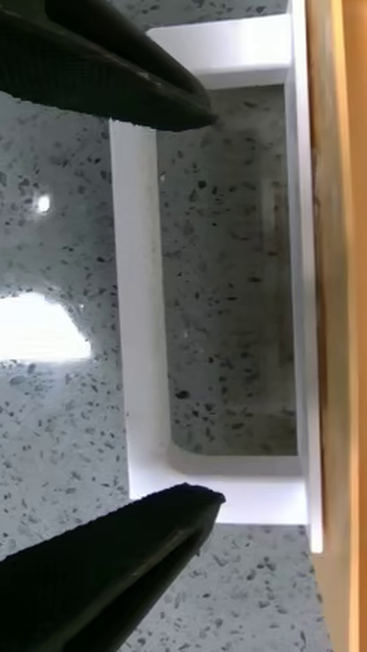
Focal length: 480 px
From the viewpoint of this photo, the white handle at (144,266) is 14.0 centimetres away.
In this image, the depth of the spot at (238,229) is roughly 17.0 centimetres.
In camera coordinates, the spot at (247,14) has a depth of 15.7 centimetres.
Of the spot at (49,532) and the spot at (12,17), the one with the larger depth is the spot at (49,532).
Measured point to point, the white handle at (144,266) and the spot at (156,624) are 14.4 centimetres apart.
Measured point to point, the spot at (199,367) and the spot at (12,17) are 13.4 centimetres apart.
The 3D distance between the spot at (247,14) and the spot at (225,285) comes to 9.6 centimetres.
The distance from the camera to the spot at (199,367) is 18.0 centimetres.
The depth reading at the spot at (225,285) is 17.4 centimetres.
